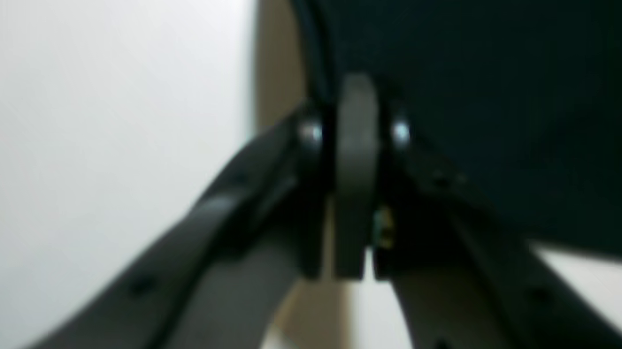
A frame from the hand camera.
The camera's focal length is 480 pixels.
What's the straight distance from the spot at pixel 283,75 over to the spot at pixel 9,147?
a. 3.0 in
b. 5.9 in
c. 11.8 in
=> a. 3.0 in
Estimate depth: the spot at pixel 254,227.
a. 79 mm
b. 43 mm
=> a. 79 mm
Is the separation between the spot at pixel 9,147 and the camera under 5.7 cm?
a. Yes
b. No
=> b. No
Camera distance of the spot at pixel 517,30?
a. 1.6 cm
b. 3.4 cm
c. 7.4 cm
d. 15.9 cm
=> d. 15.9 cm
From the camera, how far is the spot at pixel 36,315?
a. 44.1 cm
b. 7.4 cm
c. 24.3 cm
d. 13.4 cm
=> d. 13.4 cm
